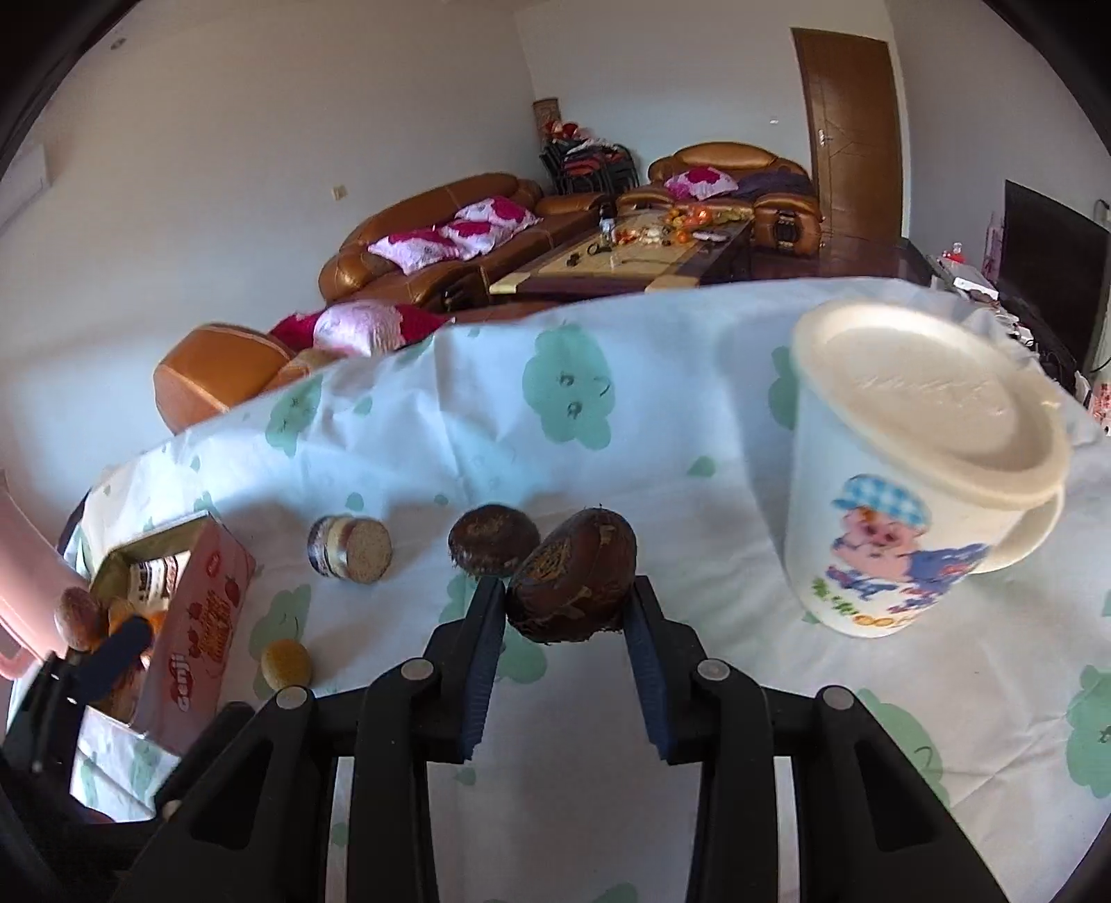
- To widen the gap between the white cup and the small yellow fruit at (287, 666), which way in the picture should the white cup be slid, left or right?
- Right.
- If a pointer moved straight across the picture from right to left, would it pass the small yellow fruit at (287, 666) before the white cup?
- No.
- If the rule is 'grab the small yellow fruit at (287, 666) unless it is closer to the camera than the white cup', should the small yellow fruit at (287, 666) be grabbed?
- Yes.
